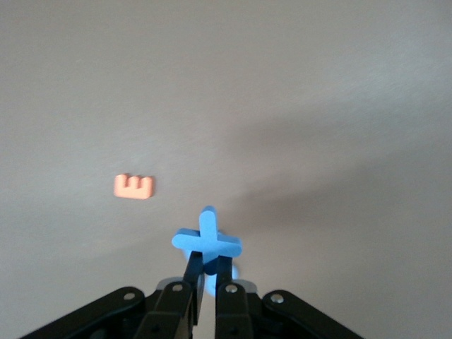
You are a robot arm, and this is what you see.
Q: If the orange letter at pixel (133, 186) stays put, which way does the blue X-shaped letter at pixel (207, 239) go to reach it, right or left?
A: Left
Q: The orange letter at pixel (133, 186) remains still. In the picture, must the blue X-shaped letter at pixel (207, 239) travel down or up to get to it?
A: Up
Q: Is the orange letter at pixel (133, 186) small enough across to fit between gripper fingers set to 10 mm? (Y/N)
A: N
Q: The blue X-shaped letter at pixel (207, 239) doesn't move, so does the orange letter at pixel (133, 186) have to travel farther from the camera or closer to the camera to get to it?
A: Closer
